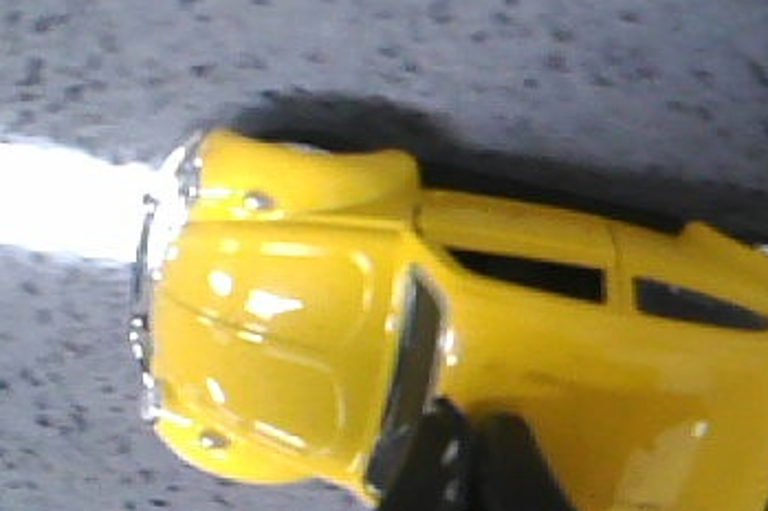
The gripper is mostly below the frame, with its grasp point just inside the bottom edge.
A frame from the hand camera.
the yellow beetle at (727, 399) lateral offset from jaws: 2.9 centimetres to the right
fingertip plane to the yellow beetle: 1.2 centimetres
EE-frame vertical error the yellow beetle: 0.4 centimetres up
